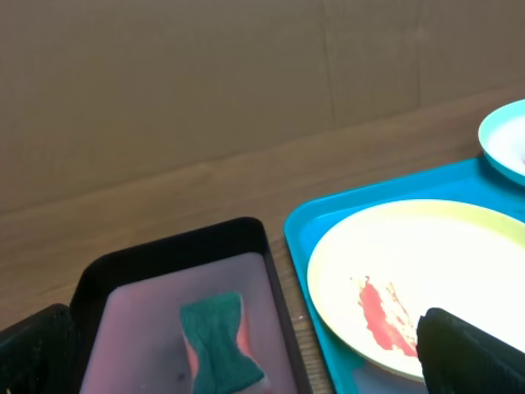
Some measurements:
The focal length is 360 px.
fingertip-to-sponge at (226,371) lateral offset - left 0.5 in
the plate at (416,255) left or right of hand - right
forward reach from fingertips to the plate at (416,255) - 7.5 in
